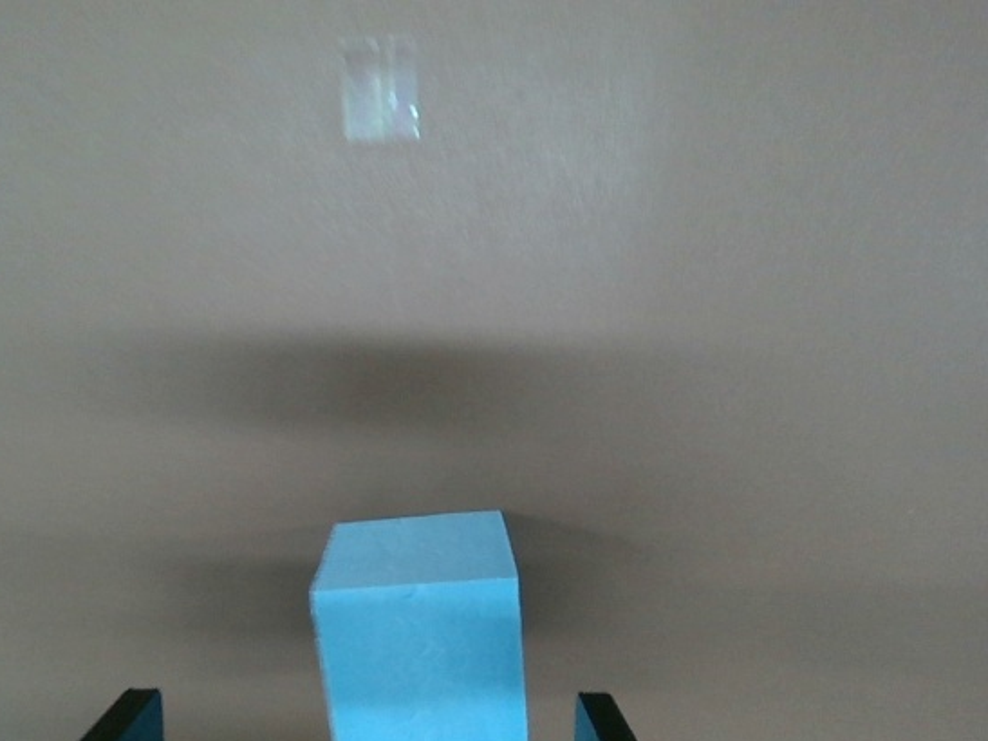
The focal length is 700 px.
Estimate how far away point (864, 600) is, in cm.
26.2
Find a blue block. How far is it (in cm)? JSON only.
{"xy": [412, 595], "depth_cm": 19.0}
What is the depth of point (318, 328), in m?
0.237
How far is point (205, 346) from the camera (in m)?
0.239
